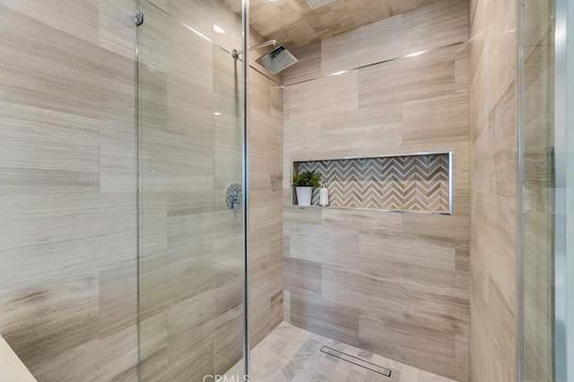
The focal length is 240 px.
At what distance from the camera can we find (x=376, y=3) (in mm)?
1492

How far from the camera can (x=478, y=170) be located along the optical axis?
115 cm

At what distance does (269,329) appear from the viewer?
189 cm

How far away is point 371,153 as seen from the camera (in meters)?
1.68

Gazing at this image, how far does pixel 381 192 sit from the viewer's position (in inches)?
69.5

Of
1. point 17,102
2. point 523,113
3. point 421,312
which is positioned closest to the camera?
point 523,113

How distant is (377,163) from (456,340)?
121 centimetres

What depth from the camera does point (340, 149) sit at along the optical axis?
1.80m

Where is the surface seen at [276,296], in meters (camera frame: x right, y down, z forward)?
(-0.09, 0.88, 1.97)

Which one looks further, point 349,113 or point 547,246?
point 349,113

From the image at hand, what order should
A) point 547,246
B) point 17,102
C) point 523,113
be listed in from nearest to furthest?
point 547,246 < point 523,113 < point 17,102

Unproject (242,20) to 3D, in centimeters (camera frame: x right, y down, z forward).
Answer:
(-17, -66, 93)

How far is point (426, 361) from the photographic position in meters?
1.52

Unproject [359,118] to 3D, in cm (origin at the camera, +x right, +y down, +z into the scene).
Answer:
(52, -52, 173)

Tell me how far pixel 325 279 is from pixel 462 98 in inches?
59.3

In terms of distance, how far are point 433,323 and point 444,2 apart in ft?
6.49

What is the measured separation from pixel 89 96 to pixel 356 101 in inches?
60.5

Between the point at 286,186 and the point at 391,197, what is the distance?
82 cm

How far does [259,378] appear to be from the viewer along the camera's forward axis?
1.46 m

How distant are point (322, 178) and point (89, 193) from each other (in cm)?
153

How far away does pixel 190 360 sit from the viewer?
111 cm

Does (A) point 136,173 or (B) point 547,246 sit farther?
(A) point 136,173

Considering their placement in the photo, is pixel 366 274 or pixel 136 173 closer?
pixel 136 173
